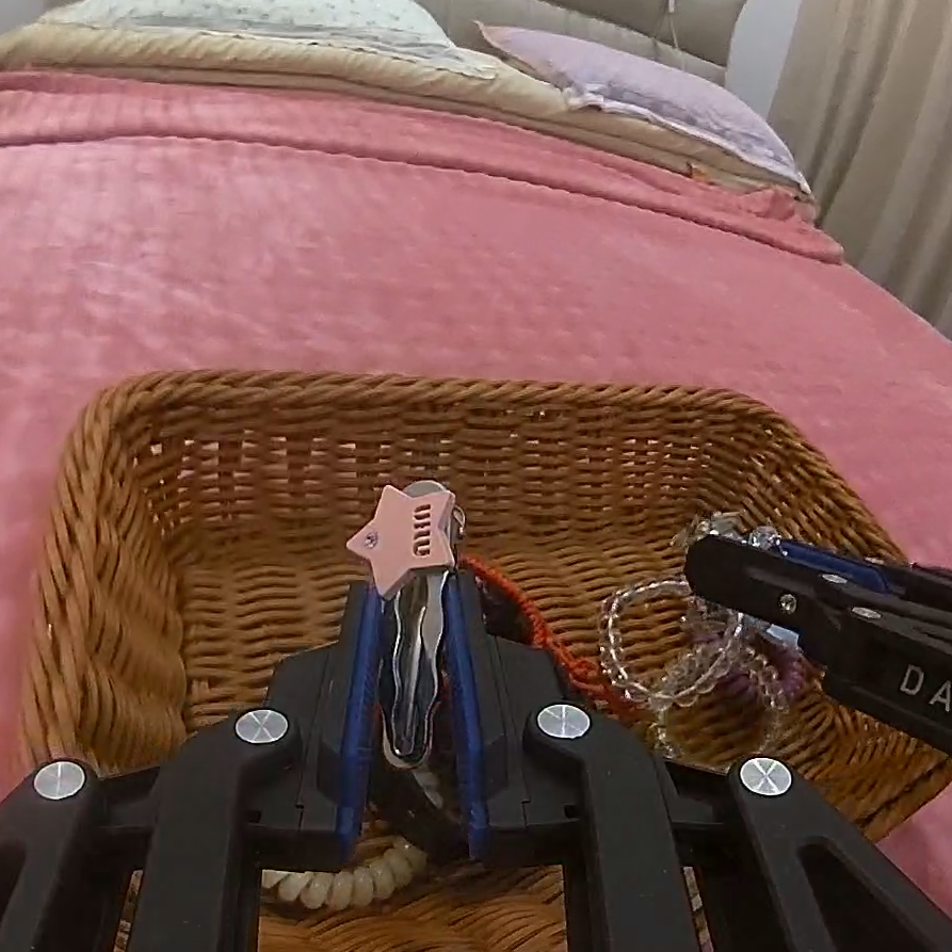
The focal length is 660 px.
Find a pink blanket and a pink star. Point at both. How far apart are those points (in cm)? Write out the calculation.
Pink blanket: pixel (202, 263), depth ≈ 42.2 cm
Pink star: pixel (403, 550), depth ≈ 12.8 cm
Gap across the image ≈ 20.1 cm
Depth gap = 42.2 − 12.8 = 29.4 cm
Straight-line distance = √(gap across the image² + depth gap²) = √(20.1² + 29.4²) = 35.6 cm
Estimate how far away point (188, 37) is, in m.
0.823
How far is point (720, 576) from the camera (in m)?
0.173
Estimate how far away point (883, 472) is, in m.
0.408
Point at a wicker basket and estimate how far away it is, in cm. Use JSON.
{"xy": [161, 542], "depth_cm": 20.1}
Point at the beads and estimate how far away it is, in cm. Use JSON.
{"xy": [674, 659], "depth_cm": 20.8}
